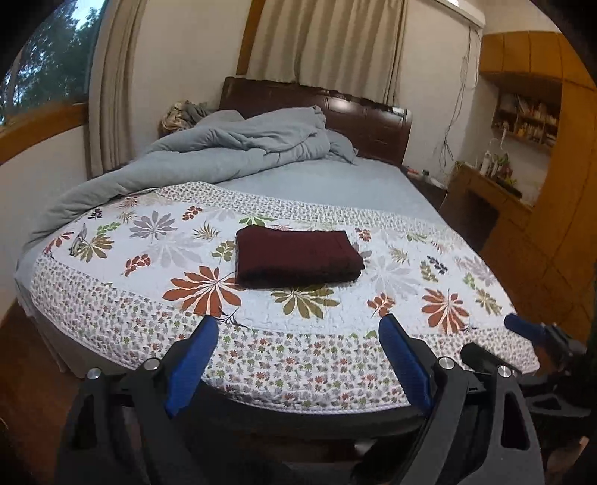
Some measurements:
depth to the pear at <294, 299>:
No pear visible
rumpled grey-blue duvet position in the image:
<231, 153>
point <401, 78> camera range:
155.8 cm
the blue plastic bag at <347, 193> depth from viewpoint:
Not visible
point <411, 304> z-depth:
51.0 cm
